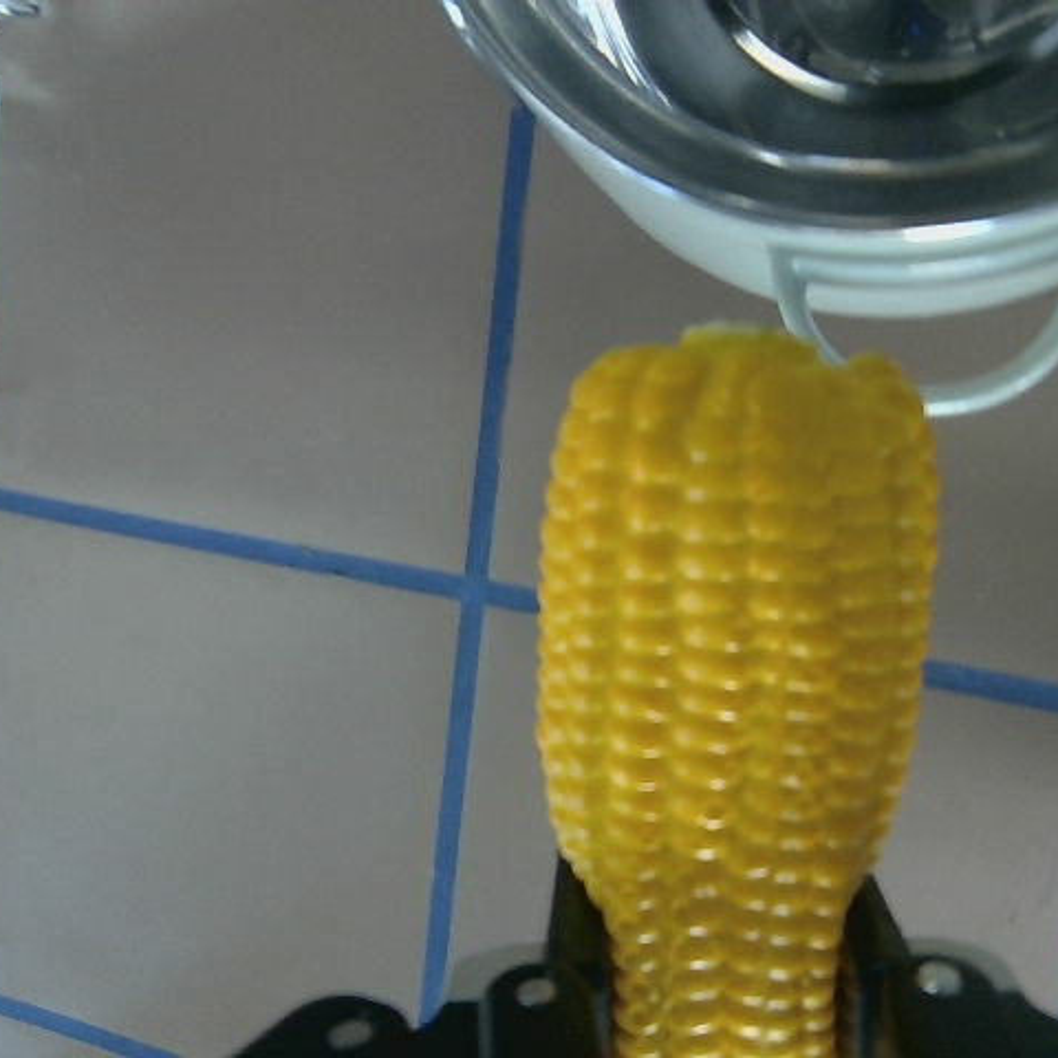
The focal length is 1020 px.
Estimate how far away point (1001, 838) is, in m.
0.35
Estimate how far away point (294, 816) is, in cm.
42.5
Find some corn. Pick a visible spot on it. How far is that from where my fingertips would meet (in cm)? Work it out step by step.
Where the fingertips would meet: pixel (704, 898), depth ≈ 16.0 cm
Corn: pixel (739, 534), depth ≈ 11.2 cm
Ahead = object depth - fingertip depth = 11.2 - 16.0 = -4.8 cm
Right of the fingertips ≈ 0.0 cm
Down from the fingertips ≈ -5.8 cm
Straight-line distance = √(ahead² + right² + down²) = √((-4.8)² + 0.0² + (-5.8)²) = 7.5 cm
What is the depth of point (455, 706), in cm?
40.1
